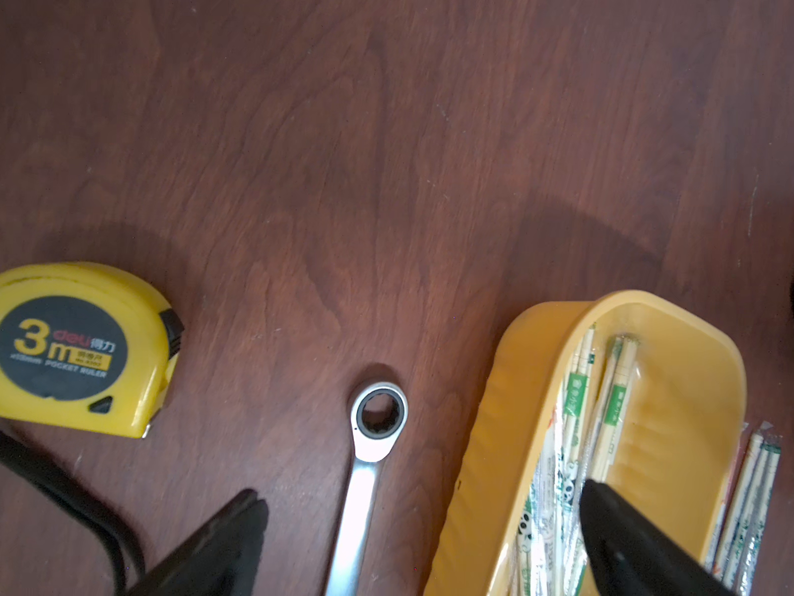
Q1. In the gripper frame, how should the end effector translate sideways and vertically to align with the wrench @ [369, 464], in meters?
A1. 0.032 meters to the left / 0.068 meters down

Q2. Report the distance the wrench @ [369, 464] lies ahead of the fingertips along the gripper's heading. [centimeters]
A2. 6.2 centimeters

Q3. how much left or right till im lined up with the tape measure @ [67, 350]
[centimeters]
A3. 12.4 centimeters to the left

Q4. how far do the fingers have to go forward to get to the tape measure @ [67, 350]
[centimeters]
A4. 3.2 centimeters

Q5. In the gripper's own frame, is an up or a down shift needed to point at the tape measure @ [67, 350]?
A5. up

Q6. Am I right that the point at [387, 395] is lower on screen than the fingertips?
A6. no

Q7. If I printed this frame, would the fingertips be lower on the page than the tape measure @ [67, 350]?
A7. yes

